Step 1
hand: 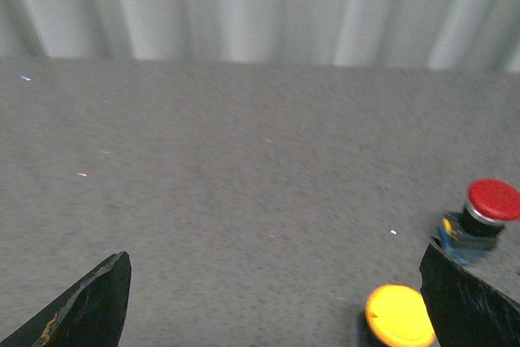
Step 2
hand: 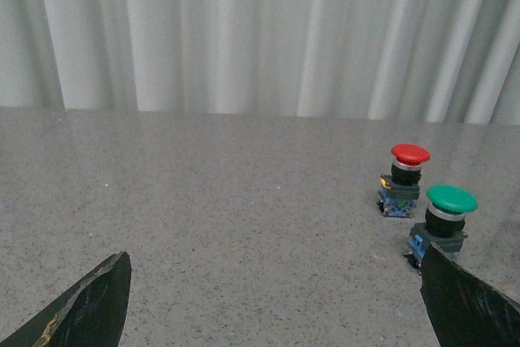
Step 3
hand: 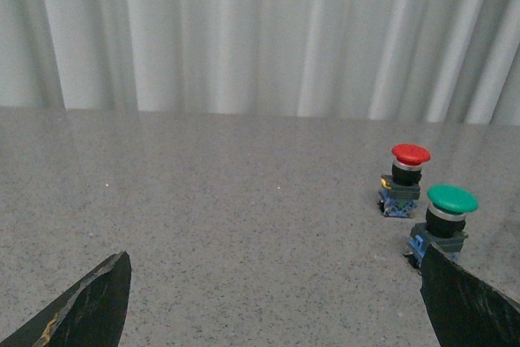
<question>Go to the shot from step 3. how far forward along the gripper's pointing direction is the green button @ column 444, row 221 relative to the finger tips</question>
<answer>In the gripper's forward direction, the gap from the tips to the green button @ column 444, row 221 measures 0.156 m.</answer>
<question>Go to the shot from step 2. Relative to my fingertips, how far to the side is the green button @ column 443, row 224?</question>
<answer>The side-to-side move that centers the gripper on the green button @ column 443, row 224 is 0.161 m to the right.</answer>
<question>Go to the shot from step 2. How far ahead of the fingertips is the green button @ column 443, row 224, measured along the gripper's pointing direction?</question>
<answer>Along the tool axis, the green button @ column 443, row 224 sits beyond the tool tip by 0.156 m.</answer>
